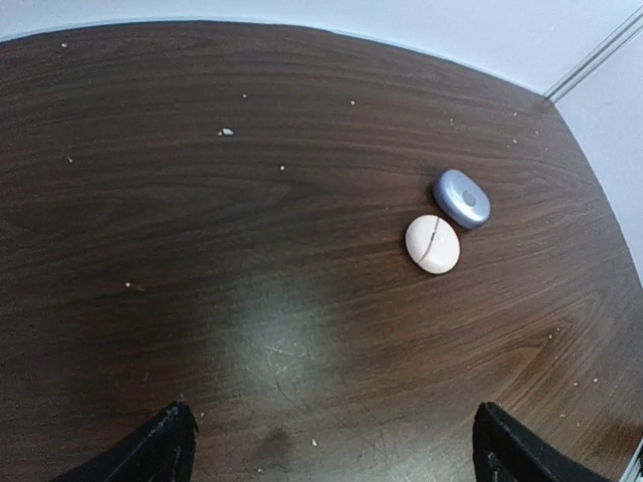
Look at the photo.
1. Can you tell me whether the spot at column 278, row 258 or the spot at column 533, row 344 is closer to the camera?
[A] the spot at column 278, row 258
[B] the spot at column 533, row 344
[A]
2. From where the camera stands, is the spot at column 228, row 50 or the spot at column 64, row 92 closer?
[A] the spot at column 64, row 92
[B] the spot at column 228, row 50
[A]
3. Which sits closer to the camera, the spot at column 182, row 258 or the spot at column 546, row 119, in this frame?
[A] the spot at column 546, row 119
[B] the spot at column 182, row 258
[B]
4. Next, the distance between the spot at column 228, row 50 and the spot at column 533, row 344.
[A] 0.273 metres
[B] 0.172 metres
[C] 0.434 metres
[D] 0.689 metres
[C]
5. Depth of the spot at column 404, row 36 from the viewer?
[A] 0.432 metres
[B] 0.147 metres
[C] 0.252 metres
[A]
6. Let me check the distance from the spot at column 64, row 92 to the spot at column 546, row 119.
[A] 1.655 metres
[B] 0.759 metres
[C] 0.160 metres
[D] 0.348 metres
[B]
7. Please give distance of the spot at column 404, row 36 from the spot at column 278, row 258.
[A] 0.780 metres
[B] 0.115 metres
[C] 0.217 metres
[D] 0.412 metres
[D]
